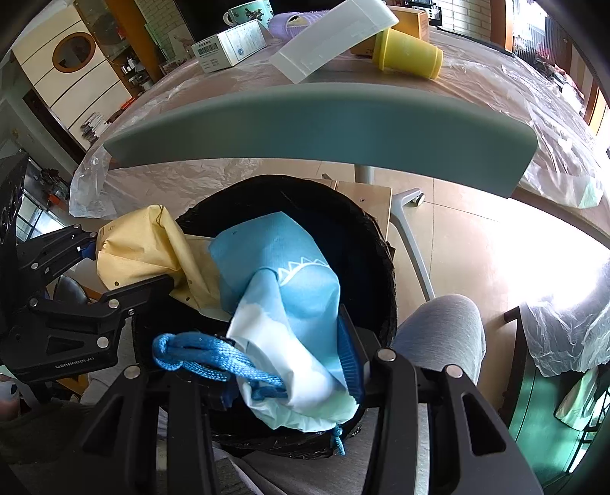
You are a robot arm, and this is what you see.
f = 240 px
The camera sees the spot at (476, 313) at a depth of 21.7 cm.
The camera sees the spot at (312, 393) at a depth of 7.8 cm.
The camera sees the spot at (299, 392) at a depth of 7.5 cm.
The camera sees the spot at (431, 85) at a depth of 9.4 cm.
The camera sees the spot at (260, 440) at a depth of 11.8 cm.
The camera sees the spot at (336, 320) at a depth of 10.5 cm.
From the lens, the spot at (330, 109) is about 7.8 cm away.
